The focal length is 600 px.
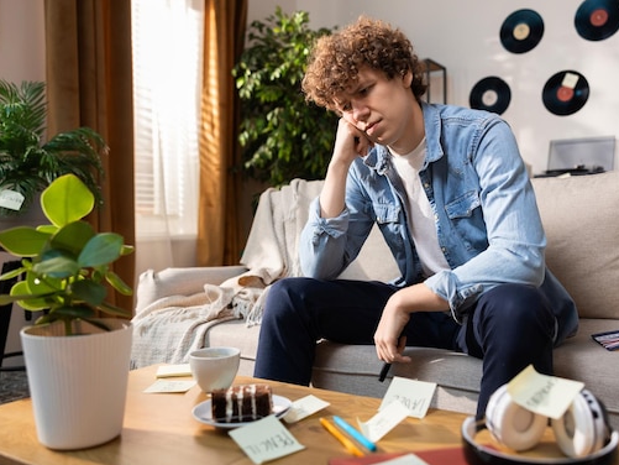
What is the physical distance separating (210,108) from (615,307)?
255 cm

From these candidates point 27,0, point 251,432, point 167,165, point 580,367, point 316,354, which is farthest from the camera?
point 167,165

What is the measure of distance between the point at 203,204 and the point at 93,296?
2.82 metres

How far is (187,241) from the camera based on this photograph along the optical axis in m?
3.51

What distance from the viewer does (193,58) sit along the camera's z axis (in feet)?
11.4

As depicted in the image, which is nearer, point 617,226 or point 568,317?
point 568,317

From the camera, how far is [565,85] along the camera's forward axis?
3565 mm

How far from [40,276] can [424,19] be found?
3779mm

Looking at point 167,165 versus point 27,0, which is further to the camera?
point 167,165

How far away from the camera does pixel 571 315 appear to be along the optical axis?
1.30m

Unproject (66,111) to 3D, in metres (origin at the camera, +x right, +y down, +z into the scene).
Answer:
(-1.03, -0.51, 2.62)

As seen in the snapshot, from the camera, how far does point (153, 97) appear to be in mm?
3252

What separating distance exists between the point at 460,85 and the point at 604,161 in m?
1.03

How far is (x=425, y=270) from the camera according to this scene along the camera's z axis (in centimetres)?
148

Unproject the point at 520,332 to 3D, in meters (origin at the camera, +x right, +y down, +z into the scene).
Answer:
(0.36, 0.17, 1.00)

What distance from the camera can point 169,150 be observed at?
3.37 m

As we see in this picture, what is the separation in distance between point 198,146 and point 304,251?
7.23 ft

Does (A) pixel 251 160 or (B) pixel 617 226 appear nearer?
(B) pixel 617 226

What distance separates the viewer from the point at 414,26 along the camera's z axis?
410cm

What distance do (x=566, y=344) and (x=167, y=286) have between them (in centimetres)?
122

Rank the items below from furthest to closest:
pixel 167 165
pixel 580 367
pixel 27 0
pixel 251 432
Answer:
pixel 167 165, pixel 27 0, pixel 580 367, pixel 251 432

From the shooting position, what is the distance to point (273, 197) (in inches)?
93.0

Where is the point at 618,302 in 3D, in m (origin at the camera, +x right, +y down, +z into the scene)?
(0.83, 0.19, 1.59)
